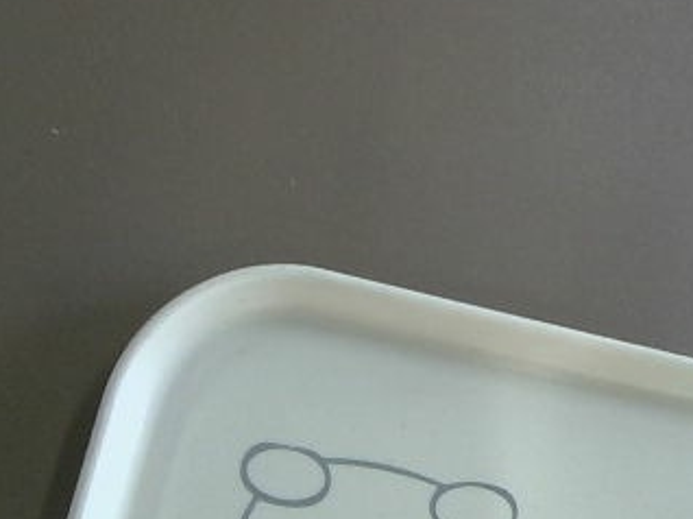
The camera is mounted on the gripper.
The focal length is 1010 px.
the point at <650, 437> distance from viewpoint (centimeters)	23.1
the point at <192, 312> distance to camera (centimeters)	21.2
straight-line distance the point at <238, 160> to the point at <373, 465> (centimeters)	7.3
